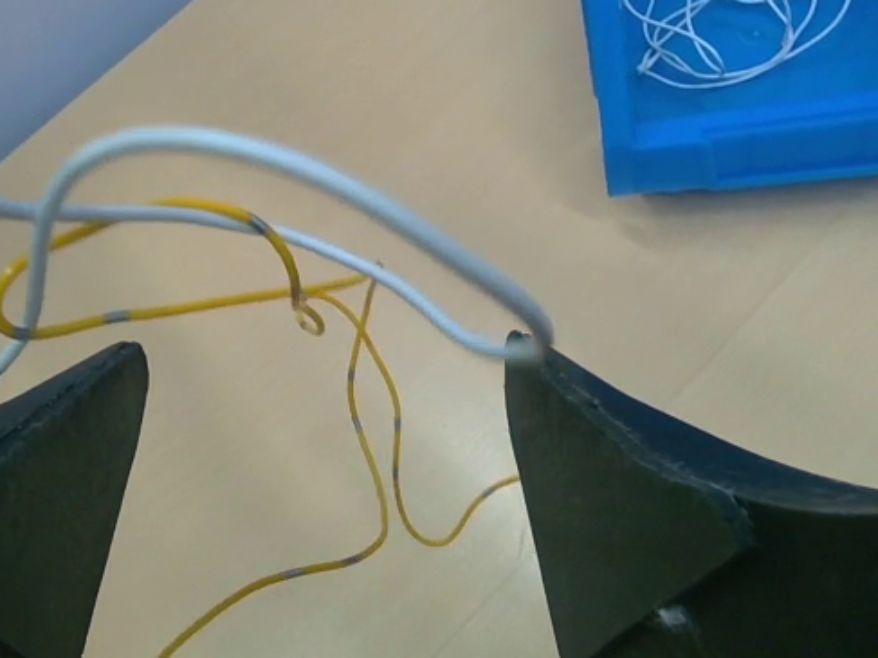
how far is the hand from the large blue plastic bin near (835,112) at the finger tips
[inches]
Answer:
~9.3 in
